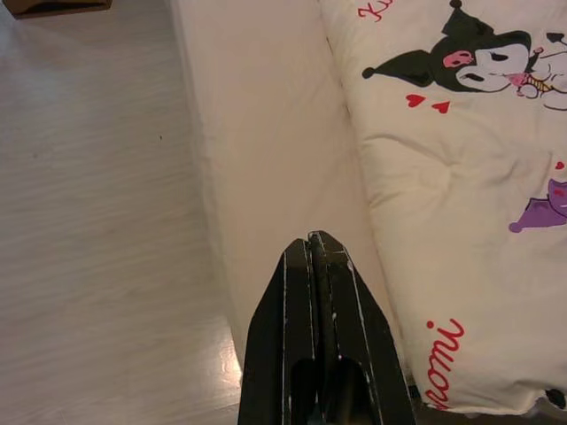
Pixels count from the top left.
Can you tell how far pixel (395,96) is from the camera?
Answer: 49.5 centimetres
If you stretched a string from pixel (175,325) straight to pixel (395,96), how long would it be?
Answer: 72.2 centimetres
In terms of depth, which comes first from the camera: pixel (202,343) or pixel (526,243)?
Answer: pixel (526,243)
Would you say pixel (401,342) sits under 28 centimetres away from the camera?
Answer: no
Tell me the distance between pixel (401,342) and pixel (244,305).
Answer: 19.8 centimetres
Is pixel (244,305) further back in the scene than pixel (175,325)?
Answer: no
How far off is pixel (526,243) from pixel (120,394)?
Answer: 87.3 centimetres
Find the depth of pixel (120,394).
Answer: 81.6 centimetres
